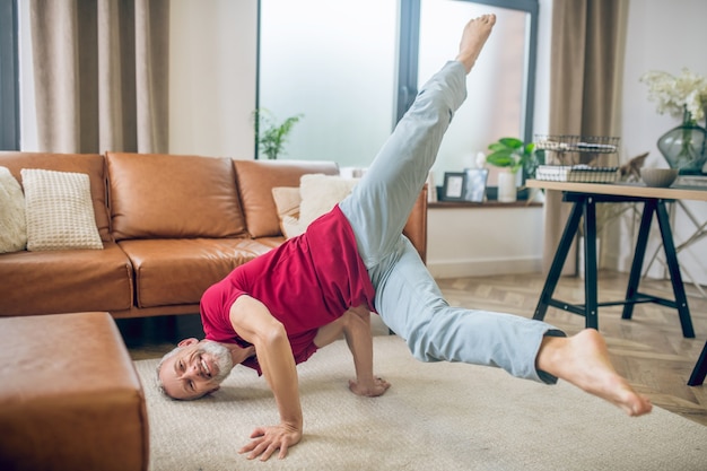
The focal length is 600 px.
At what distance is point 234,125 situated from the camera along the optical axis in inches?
149

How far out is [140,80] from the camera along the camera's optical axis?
10.9 feet

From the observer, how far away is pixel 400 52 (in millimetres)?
4289

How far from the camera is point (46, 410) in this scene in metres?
1.12

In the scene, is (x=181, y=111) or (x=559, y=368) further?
(x=181, y=111)

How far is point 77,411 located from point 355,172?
2.75 m

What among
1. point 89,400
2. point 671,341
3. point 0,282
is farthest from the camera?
point 671,341

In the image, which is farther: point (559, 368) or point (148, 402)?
point (148, 402)

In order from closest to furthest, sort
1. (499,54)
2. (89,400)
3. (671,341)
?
1. (89,400)
2. (671,341)
3. (499,54)

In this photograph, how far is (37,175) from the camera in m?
2.70

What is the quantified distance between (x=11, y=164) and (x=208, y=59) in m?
1.36

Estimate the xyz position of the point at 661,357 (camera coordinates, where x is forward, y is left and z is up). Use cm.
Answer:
(271, -139, -55)

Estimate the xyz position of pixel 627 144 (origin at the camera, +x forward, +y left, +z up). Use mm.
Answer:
(4773, -2189, 731)

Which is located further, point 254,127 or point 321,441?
point 254,127

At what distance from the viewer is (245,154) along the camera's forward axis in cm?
384

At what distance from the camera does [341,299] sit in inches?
72.0

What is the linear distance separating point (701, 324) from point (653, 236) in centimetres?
145

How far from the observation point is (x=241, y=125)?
150 inches

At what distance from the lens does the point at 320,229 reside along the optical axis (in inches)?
72.8

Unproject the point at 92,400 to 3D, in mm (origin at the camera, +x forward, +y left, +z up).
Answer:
(1159, 507, -320)

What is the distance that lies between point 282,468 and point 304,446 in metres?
0.13

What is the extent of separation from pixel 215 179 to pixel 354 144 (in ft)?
4.51

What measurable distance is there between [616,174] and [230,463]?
2430mm
